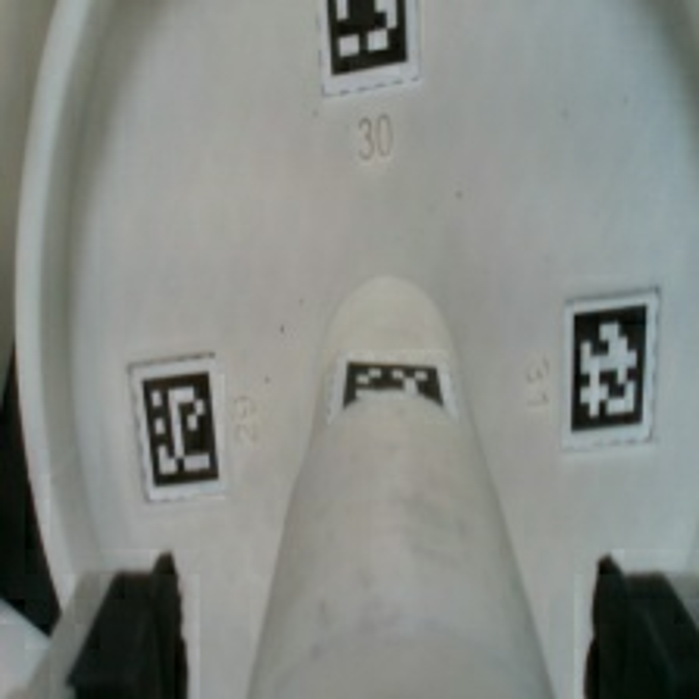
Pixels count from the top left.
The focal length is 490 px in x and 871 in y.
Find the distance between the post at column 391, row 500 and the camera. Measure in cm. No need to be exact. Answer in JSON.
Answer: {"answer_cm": 7}
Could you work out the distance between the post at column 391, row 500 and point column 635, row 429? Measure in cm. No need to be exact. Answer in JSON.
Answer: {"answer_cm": 11}
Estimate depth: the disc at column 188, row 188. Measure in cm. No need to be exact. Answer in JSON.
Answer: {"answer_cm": 14}
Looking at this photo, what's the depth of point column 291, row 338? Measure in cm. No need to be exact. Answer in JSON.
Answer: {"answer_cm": 14}
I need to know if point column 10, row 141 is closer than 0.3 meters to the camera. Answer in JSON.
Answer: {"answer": true}
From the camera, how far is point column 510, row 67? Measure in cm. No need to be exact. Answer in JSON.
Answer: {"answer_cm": 13}
